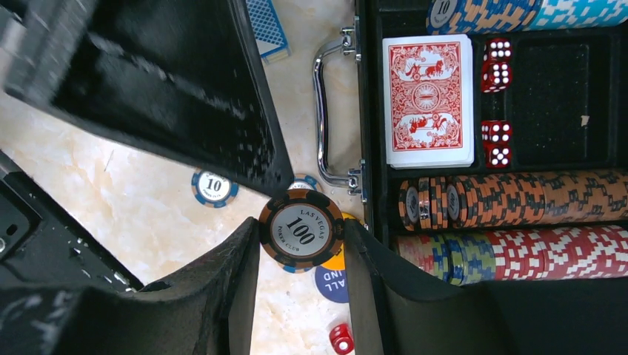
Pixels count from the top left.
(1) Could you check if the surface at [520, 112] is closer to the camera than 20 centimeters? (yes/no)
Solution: No.
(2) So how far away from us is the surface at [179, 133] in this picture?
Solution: About 10.4 centimeters.
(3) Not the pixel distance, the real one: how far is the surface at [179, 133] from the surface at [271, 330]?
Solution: About 23.3 centimeters.
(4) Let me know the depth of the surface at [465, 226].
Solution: About 23.4 centimeters.
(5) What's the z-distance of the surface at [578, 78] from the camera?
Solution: About 25.4 centimeters.
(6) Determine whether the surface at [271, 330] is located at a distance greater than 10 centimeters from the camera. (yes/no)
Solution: Yes.
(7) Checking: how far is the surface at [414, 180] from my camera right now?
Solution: About 24.0 centimeters.
